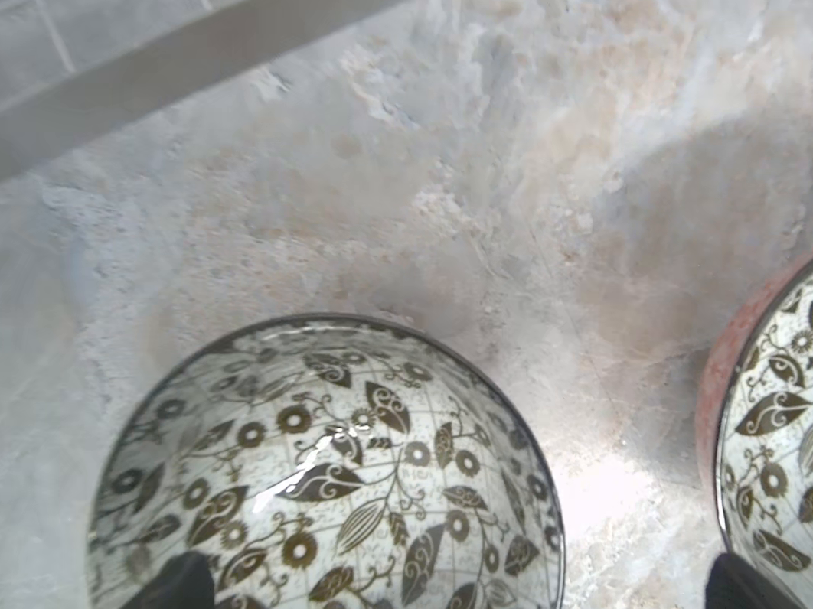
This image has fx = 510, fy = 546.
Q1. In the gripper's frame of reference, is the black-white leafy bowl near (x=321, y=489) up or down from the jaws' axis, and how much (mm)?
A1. 51 mm down

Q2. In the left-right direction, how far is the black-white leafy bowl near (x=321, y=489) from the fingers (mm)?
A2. 48 mm to the left

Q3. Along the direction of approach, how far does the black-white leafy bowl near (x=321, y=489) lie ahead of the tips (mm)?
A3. roughly 69 mm

